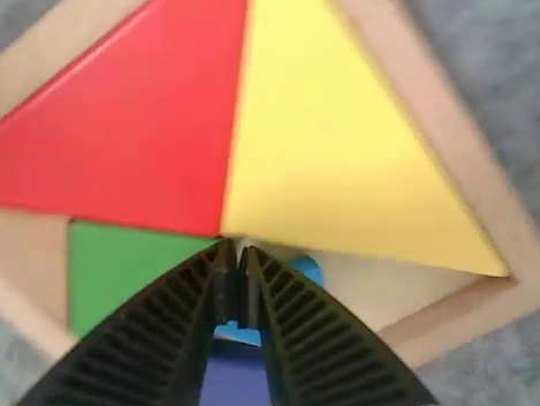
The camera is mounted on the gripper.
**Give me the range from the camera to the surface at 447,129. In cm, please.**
Approx. 12.8 cm

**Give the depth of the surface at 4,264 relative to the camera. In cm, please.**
Approx. 14.4 cm

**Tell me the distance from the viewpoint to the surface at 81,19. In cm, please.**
Approx. 11.4 cm

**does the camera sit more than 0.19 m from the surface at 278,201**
No

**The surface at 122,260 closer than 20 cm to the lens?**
Yes

